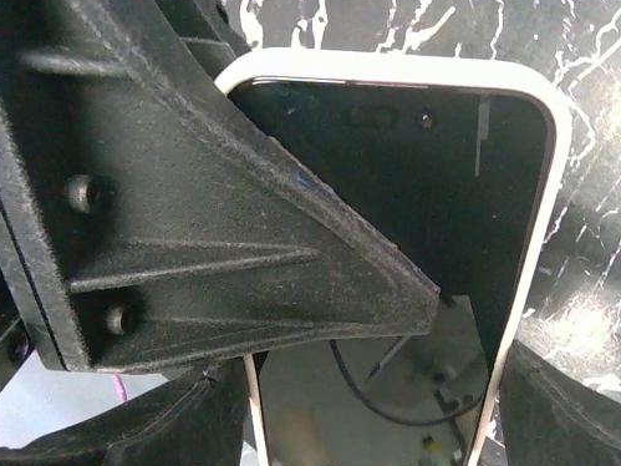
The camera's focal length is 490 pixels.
**Question:** Do I correct left or right to get aligned with the phone?
A: left B: right
**Answer:** B

